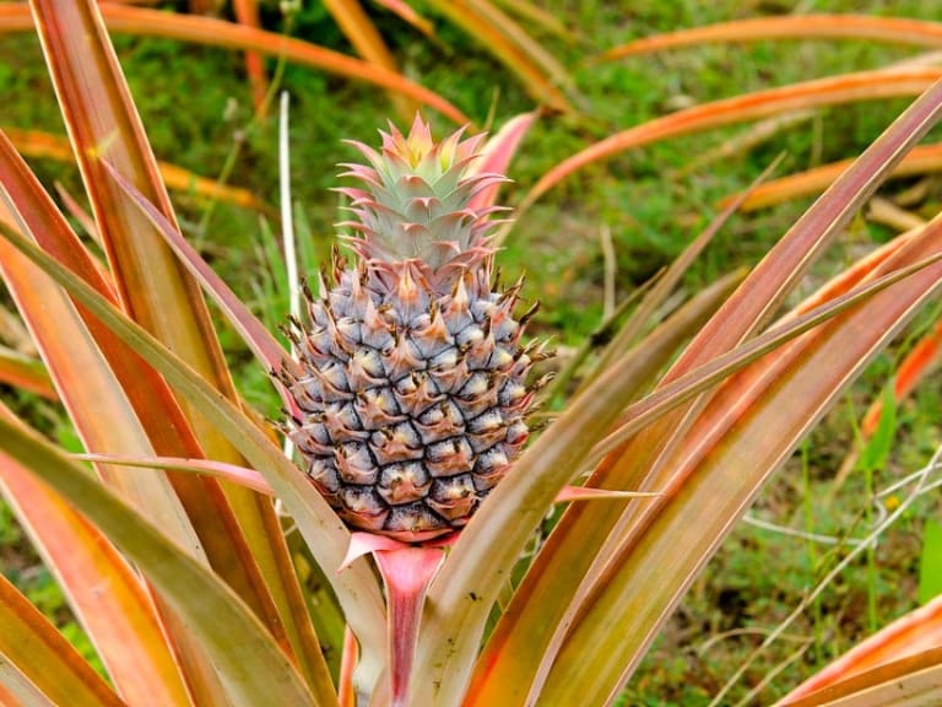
In the real world, the longest dimension of the pineapple near column 412, row 349 is about 17.8 centimeters.
Of the two, the pineapple crown and the orange tinged leaf near column 166, row 169, the one nearest the camera is the pineapple crown.
To grasp the pineapple near column 412, row 349, the gripper must open about 10.7 centimeters.
